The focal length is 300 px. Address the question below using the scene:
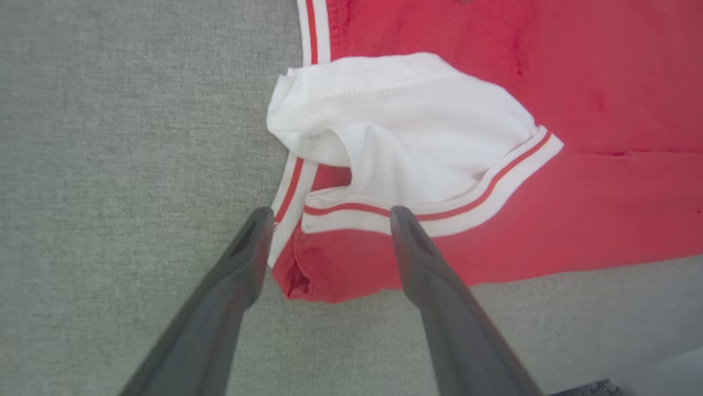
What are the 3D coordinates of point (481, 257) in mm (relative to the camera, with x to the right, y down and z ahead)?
(77, 35, 178)

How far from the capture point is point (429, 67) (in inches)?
6.04

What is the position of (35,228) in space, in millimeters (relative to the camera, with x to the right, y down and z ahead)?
(-141, 14, 122)

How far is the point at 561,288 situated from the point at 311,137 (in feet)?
0.639

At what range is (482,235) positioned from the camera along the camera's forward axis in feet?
0.563

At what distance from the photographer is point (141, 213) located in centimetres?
13.3

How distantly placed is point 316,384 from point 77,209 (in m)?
0.147

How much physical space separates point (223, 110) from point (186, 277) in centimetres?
8.3

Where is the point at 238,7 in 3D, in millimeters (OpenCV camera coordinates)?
(-59, -100, 149)

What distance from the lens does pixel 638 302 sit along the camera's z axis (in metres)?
0.225

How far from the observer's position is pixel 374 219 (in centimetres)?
14.7

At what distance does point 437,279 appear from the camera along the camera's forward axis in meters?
0.076

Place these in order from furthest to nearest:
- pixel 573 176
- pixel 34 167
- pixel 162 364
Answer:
pixel 573 176 > pixel 34 167 > pixel 162 364

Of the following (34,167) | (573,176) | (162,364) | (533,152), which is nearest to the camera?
(162,364)

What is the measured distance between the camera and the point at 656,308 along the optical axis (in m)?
0.233

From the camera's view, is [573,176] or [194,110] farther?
[573,176]

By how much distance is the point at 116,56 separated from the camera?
5.24 inches

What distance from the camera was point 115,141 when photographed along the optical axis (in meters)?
0.131

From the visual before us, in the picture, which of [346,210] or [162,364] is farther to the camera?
[346,210]

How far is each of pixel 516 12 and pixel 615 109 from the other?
10.2 cm

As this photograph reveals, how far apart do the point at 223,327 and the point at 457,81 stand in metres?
0.152

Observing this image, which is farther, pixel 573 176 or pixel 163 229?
pixel 573 176

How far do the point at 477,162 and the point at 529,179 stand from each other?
44 mm
